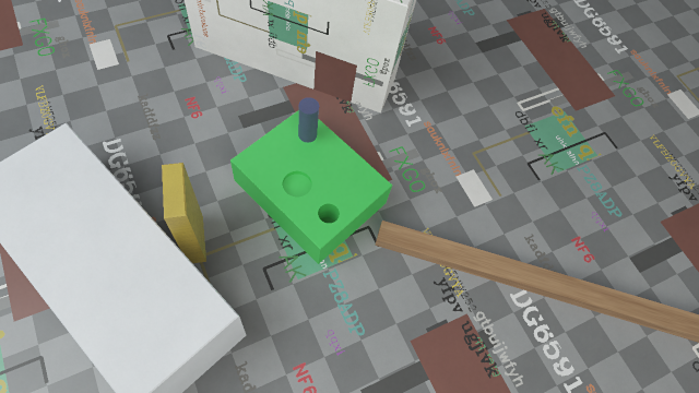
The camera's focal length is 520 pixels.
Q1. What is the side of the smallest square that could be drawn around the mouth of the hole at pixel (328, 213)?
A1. ~1.5 cm

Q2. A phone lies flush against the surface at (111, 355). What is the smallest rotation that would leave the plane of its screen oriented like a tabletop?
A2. ~0°

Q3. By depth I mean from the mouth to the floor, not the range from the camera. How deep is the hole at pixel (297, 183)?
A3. ~0.5 cm

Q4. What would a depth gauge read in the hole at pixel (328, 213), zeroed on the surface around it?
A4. ~2.4 cm

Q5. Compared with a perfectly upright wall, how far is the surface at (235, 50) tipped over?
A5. ~0°

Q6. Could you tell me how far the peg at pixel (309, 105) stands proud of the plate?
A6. ~3.7 cm

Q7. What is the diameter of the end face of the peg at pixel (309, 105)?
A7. ~1.4 cm

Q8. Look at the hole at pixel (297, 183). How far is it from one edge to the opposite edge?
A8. ~2.1 cm

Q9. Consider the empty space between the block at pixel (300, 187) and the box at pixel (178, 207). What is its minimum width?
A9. ~3.7 cm

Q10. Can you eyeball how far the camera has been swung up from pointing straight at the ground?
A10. ~27°

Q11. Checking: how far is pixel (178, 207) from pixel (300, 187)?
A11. ~10.1 cm

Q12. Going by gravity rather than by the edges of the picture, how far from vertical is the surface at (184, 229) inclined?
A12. ~0°

